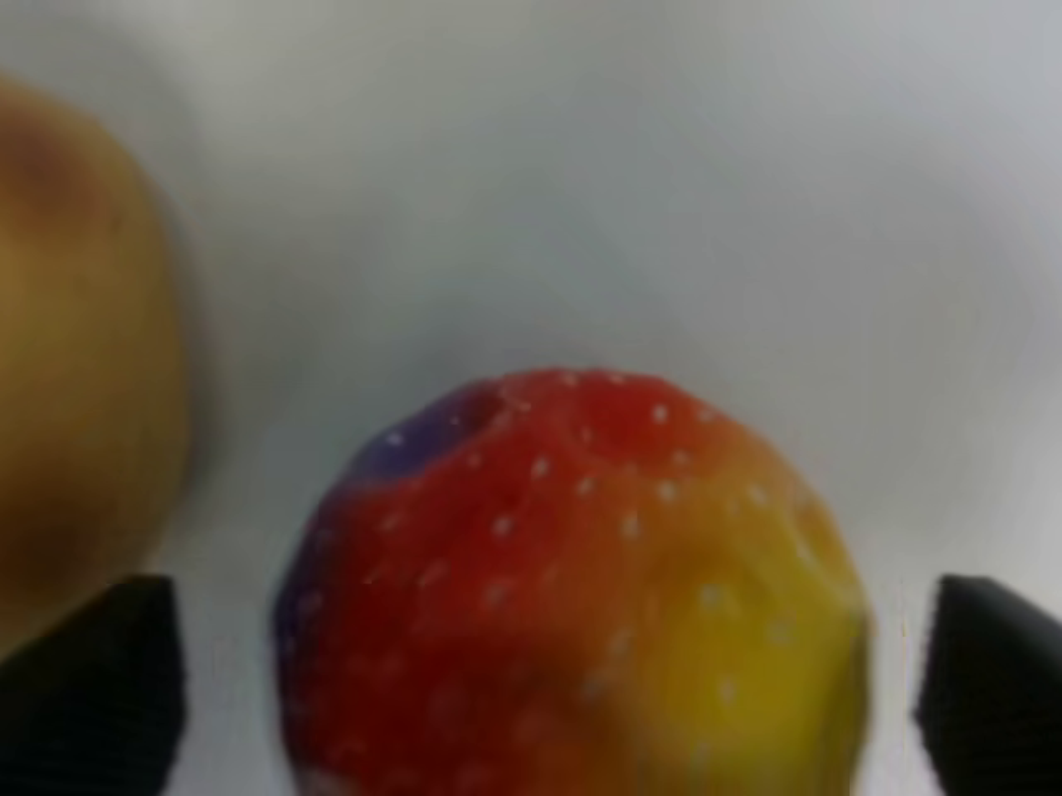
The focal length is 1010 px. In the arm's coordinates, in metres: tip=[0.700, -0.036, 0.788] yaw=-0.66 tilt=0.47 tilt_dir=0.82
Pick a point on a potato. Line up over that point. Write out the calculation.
Potato: pixel (75, 415)
Going straight down, the gripper lands at: (555, 650)
Offset right in the picture: about -0.051 m
Offset up in the picture: about 0.027 m
Picture right, in the arm's axes = (cos(yaw), sin(yaw)) = (cos(-0.66), sin(-0.66)) = (0.790, -0.613)
Picture up, in the arm's axes = (-sin(yaw), cos(yaw)) = (0.613, 0.790)
Move = offset right * picture right + offset up * picture up = -0.051 * (0.790, -0.613) + 0.027 * (0.613, 0.790) = (-0.024, 0.053) m
New position = tip + move = (0.700, -0.036) + (-0.024, 0.053) = (0.676, 0.017) m
Distance to move = sqrt((-0.024)^2 + 0.053^2) = 0.058 m
Lined up already (within 0.02 m)? 0.058 >= 0.02, so no
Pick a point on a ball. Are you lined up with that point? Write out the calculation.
Ball: pixel (581, 582)
Going straight down, the gripper lands at: (555, 650)
Offset right in the picture: about -0.001 m
Offset up in the picture: about 0.012 m
Picture right, in the arm's axes = (cos(yaw), sin(yaw)) = (cos(-0.66), sin(-0.66)) = (0.790, -0.613)
Picture up, in the arm's axes = (-sin(yaw), cos(yaw)) = (0.613, 0.790)
Move = offset right * picture right + offset up * picture up = -0.001 * (0.790, -0.613) + 0.012 * (0.613, 0.790) = (0.007, 0.010) m
New position = tip + move = (0.700, -0.036) + (0.007, 0.010) = (0.707, -0.026) m
Distance to move = sqrt(0.007^2 + 0.010^2) = 0.012 m
Lined up (within 0.02 m)? 0.012 < 0.02, so yes
